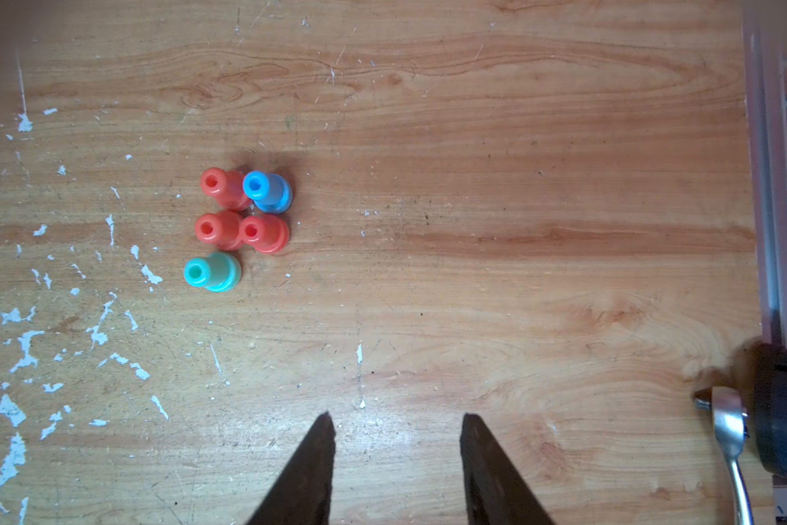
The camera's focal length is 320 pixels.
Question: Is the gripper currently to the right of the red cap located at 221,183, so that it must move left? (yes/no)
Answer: yes

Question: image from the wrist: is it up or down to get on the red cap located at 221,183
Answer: up

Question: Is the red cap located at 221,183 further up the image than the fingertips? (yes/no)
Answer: yes

